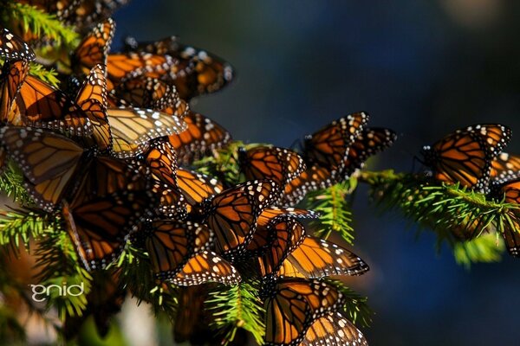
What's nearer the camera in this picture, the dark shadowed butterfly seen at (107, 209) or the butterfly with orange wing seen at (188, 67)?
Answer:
the dark shadowed butterfly
